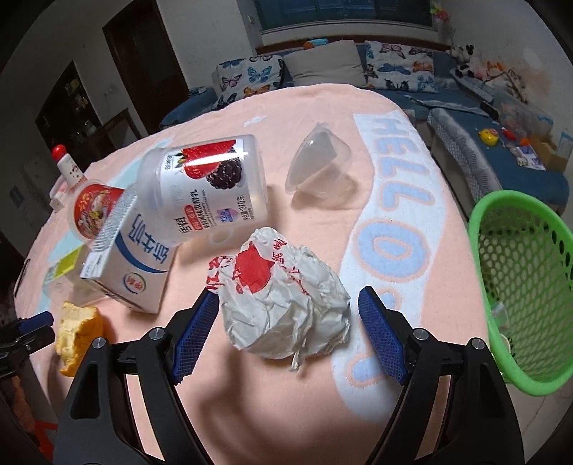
Work out how far the point at (123, 246) is from the camera's viewpoint.
5 inches.
Which one is more distant from the lens: the point at (448, 341) or the point at (109, 160)?
The point at (109, 160).
Distance from the point at (337, 384) to the point at (192, 52)?
98 inches.
For this image, determine the depth of the point at (405, 128).
10 inches.
Please report the distance between the lens and the point at (337, 384).
4 inches.
